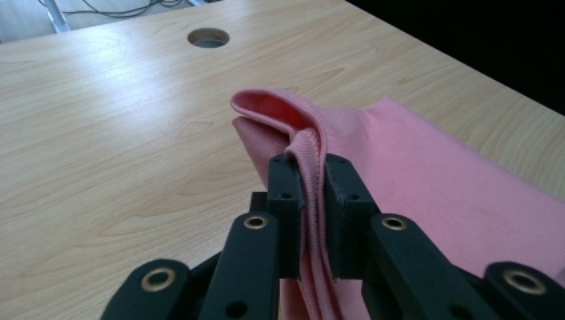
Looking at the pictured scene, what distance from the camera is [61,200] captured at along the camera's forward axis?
0.19m

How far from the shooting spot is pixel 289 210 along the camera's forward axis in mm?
79

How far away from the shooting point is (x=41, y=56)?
28.8cm

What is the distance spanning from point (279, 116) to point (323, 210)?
0.242 feet

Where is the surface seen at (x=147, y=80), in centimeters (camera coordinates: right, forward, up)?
(-13.2, 28.0, 7.7)

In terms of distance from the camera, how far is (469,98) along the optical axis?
0.32 meters

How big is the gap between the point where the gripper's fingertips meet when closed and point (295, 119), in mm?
40

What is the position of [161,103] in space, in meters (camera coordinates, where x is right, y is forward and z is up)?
(-0.110, 0.262, 0.052)

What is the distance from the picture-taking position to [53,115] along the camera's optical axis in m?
0.24

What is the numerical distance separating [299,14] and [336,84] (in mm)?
169

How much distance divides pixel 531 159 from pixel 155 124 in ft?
1.11

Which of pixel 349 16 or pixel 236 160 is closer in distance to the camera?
pixel 236 160

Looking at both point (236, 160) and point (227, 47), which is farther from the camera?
point (227, 47)

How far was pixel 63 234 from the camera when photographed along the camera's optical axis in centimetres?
17.6

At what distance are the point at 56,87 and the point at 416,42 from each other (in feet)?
1.39

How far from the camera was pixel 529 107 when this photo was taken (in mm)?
319

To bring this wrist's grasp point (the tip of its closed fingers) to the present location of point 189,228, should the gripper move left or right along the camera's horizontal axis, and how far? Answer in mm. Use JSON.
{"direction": "left", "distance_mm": 70}

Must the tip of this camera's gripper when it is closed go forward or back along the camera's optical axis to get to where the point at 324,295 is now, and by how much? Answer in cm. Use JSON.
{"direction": "back", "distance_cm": 2.5}

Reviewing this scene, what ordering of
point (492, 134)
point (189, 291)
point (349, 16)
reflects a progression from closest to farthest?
point (189, 291) < point (492, 134) < point (349, 16)

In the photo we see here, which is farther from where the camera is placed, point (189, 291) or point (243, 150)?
point (243, 150)

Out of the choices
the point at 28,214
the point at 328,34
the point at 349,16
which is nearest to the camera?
the point at 28,214

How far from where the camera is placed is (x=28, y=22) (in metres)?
1.47

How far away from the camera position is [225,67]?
0.31m

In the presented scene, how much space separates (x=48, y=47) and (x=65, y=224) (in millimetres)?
226

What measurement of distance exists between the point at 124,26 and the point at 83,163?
0.21 metres

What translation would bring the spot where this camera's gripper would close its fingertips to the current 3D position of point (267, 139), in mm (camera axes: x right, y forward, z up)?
(-18, 40, 18)

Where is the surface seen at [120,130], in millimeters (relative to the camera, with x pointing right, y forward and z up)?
(-133, 236, 25)
